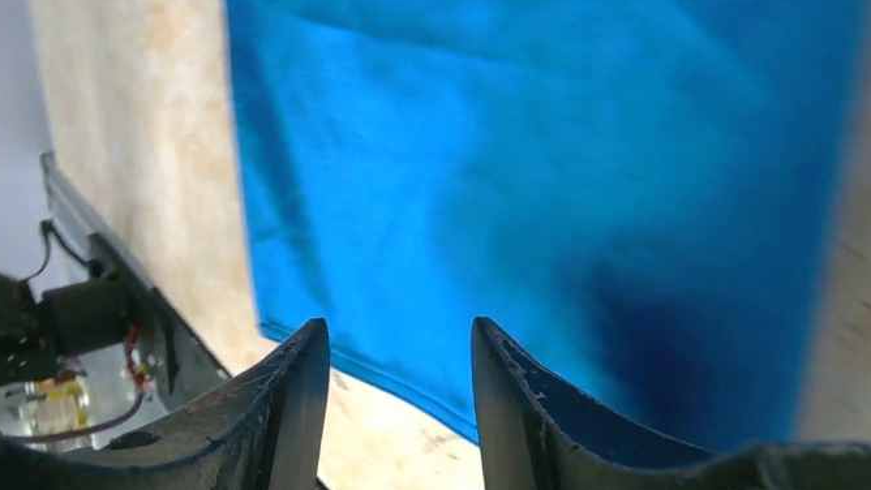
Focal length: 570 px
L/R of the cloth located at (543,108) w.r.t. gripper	Right
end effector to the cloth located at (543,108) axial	4.5 cm
